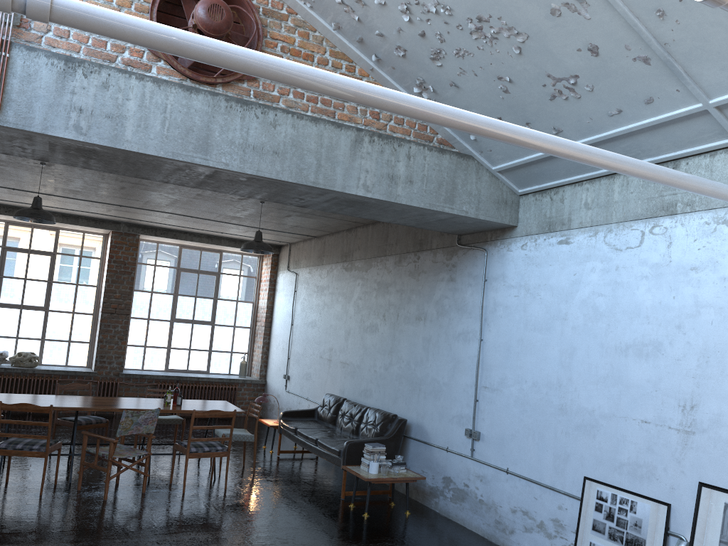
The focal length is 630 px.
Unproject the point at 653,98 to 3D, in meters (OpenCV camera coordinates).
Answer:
(2.22, -1.34, 4.83)

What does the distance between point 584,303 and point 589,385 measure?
2.54 feet

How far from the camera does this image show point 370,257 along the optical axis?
402 inches

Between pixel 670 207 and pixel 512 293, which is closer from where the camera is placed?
pixel 670 207

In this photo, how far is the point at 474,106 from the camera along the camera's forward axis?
6.02m

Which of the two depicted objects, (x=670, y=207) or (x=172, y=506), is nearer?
(x=670, y=207)

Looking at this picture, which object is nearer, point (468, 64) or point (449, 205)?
point (468, 64)

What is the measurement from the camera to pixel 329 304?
1149cm

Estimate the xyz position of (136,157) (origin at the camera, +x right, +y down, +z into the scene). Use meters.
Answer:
(-1.97, -1.00, 5.44)

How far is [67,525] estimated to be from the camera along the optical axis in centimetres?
607

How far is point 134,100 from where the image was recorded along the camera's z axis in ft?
17.2

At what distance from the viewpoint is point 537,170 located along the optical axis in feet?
21.2

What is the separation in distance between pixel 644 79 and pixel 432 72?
1914 mm

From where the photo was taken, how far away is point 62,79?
502 cm

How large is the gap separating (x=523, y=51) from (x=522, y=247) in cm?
241

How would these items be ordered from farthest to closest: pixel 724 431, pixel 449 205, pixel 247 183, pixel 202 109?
1. pixel 449 205
2. pixel 247 183
3. pixel 202 109
4. pixel 724 431

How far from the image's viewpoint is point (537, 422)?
6.36 m

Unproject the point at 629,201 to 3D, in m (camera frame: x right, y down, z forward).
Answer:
(2.39, -0.64, 5.66)

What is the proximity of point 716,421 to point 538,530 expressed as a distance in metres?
2.25

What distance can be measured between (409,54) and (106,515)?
5.49 metres

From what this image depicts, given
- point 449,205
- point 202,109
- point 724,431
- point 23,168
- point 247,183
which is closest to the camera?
point 724,431

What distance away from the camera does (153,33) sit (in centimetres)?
224

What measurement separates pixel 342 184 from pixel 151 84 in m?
1.90
